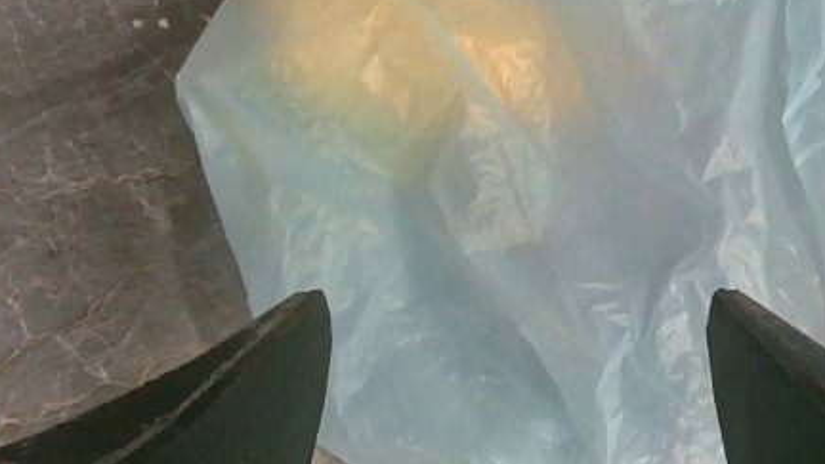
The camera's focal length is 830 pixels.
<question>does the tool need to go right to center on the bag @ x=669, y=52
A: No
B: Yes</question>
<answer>B</answer>
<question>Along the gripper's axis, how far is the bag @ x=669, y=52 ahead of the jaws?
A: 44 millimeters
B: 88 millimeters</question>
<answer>B</answer>
